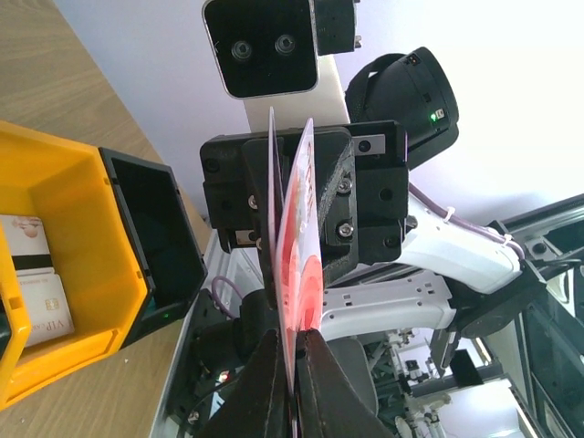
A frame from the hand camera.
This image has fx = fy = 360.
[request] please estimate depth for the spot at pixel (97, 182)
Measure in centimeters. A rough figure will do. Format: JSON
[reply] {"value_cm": 31}
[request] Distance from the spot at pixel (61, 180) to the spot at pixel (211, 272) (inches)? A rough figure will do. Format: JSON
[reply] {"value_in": 13}
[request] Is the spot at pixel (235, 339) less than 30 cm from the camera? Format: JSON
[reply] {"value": false}
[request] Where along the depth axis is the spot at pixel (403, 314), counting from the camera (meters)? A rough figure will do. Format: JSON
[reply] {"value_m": 0.43}
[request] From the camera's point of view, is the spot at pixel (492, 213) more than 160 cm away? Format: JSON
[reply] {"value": false}
